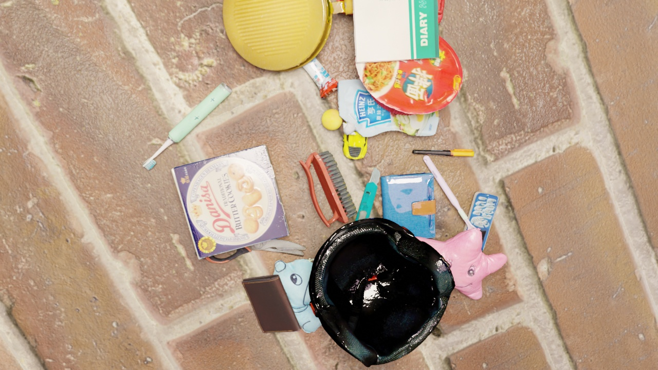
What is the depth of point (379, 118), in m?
0.872
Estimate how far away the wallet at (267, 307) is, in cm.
94.1
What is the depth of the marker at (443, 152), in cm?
93.5
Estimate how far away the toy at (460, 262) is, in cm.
93.3
